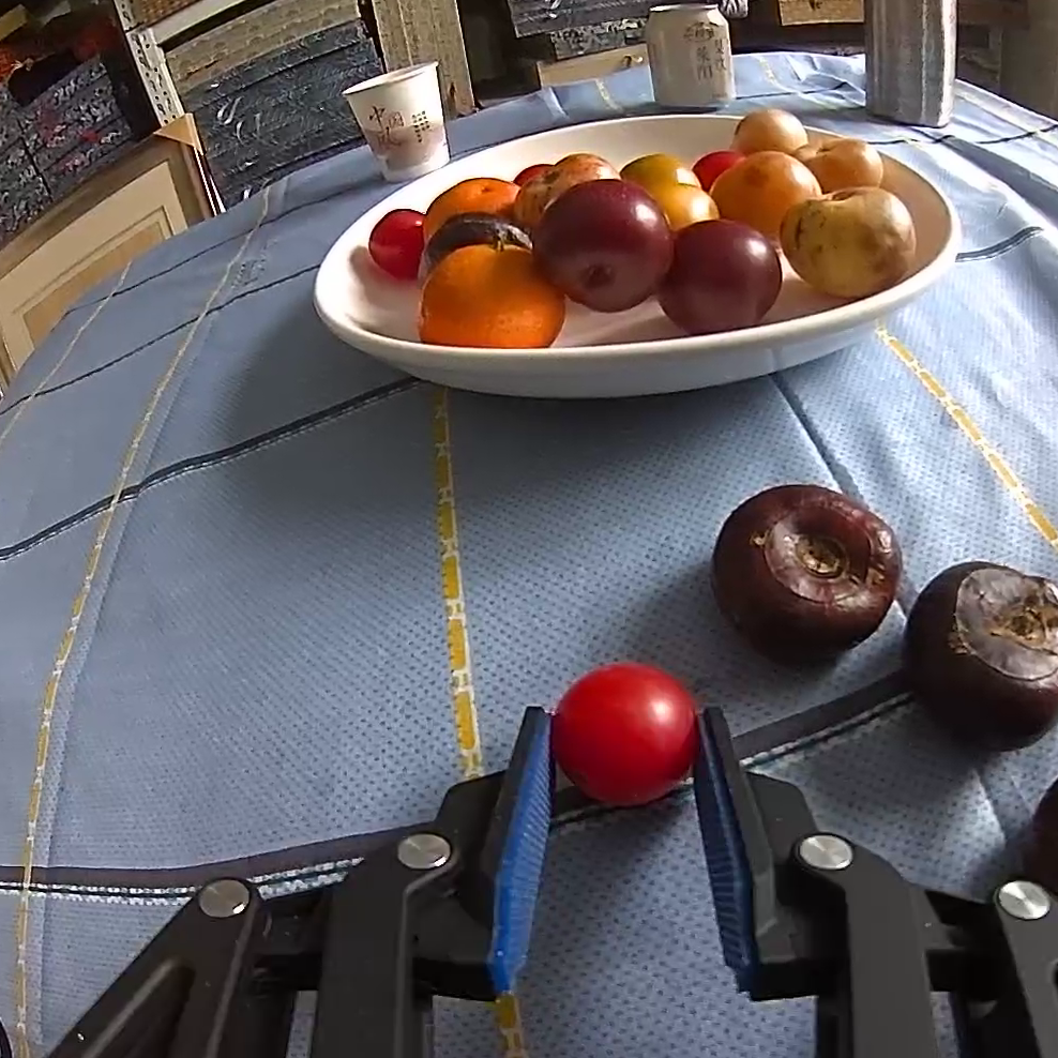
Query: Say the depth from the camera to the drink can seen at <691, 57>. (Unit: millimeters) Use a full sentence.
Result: The distance from the camera to the drink can seen at <691, 57> is 384 mm.
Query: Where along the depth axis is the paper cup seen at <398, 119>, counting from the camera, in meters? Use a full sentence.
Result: The camera is separated from the paper cup seen at <398, 119> by 0.37 m.
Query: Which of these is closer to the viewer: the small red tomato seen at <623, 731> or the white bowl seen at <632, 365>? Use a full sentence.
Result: Between the white bowl seen at <632, 365> and the small red tomato seen at <623, 731>, the nearer to the camera turns out to be the small red tomato.
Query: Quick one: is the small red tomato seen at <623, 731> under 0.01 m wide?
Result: No.
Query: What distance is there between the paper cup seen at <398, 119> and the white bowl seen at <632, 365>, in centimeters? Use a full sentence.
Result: In the real scene, the paper cup seen at <398, 119> and the white bowl seen at <632, 365> are separated by 38 cm, point to point.
